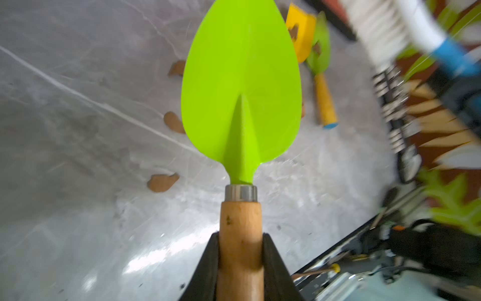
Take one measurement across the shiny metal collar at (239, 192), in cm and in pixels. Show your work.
Actual size ≈ 1.7 cm
Edges: (225, 192), (257, 193)
Size in the image = √((257 - 225)² + (193 - 192)²) = 32 px
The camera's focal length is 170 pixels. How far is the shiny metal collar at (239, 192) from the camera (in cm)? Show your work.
Depth = focal length × actual size / size in the image = 170 × 1.7 / 32 = 9.0 cm
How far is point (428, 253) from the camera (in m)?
0.305
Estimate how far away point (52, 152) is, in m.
0.153
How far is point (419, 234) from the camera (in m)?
0.326
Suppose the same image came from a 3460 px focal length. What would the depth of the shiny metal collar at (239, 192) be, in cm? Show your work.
Depth = focal length × actual size / size in the image = 3460 × 1.7 / 32 = 183.8 cm
